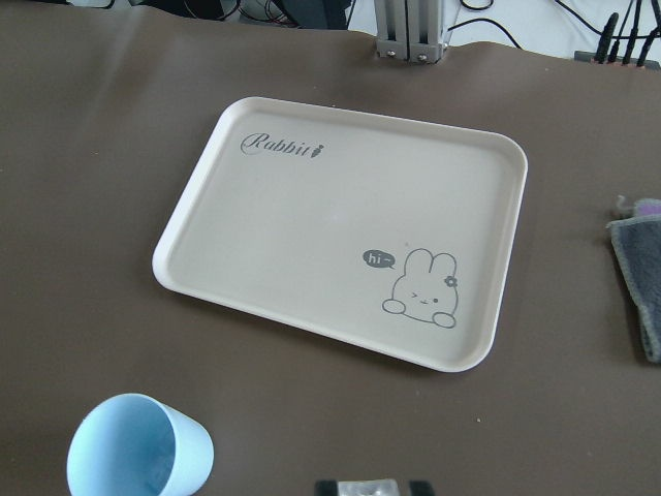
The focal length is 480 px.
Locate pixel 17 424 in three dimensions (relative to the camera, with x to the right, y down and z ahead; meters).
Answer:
(-0.275, 0.155, 0.415)

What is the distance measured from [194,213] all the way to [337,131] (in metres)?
0.16

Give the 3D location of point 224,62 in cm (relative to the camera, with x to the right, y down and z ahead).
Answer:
(-12.3, -21.2, 54.9)

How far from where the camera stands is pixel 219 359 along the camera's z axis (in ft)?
1.33

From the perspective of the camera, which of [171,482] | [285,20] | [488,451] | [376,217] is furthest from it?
[285,20]

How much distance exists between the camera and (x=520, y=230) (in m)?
0.40

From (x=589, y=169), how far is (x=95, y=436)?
0.44 meters

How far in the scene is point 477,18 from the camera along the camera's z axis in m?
0.65

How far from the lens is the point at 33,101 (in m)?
0.58

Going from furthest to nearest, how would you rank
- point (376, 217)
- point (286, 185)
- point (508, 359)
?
point (286, 185) > point (376, 217) > point (508, 359)

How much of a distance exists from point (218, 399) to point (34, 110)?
0.44 metres

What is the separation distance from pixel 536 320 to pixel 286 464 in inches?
8.73

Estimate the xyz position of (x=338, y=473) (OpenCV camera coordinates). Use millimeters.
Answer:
(5, 168, 353)

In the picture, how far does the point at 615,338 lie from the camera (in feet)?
1.17

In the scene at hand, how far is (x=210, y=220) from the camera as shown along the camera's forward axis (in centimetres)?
46.4

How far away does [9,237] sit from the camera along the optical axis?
0.50 m

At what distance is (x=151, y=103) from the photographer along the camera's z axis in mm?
544

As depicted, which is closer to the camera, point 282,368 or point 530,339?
point 530,339

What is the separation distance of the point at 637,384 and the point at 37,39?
2.536ft

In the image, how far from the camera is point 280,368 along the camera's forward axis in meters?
0.39

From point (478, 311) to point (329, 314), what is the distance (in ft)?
0.40

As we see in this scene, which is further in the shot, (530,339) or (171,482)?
(530,339)

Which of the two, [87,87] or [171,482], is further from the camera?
[87,87]
